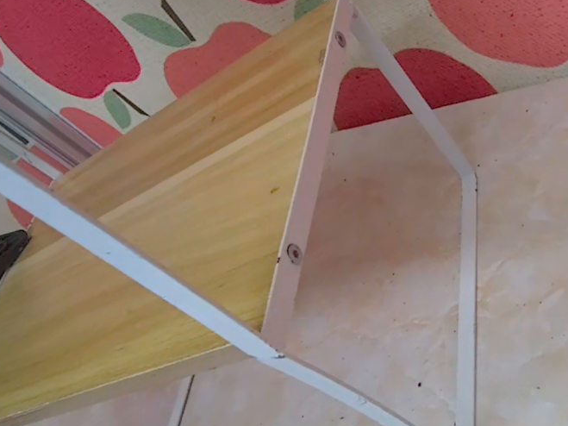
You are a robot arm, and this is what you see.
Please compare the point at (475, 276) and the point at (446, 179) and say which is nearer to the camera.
The point at (475, 276).
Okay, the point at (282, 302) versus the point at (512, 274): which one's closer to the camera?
The point at (282, 302).
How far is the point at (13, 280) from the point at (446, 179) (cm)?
~30.8 cm.
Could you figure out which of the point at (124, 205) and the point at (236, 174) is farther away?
The point at (124, 205).
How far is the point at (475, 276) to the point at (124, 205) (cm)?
~21.9 cm.
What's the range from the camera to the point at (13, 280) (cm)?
~42.7 cm.
